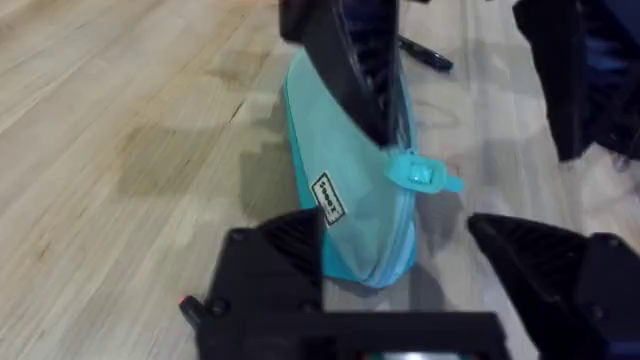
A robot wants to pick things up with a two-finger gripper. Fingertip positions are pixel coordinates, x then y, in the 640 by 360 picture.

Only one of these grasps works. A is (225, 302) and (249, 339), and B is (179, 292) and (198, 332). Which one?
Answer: B

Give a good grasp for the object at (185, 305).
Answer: [[161, 307], [216, 314]]

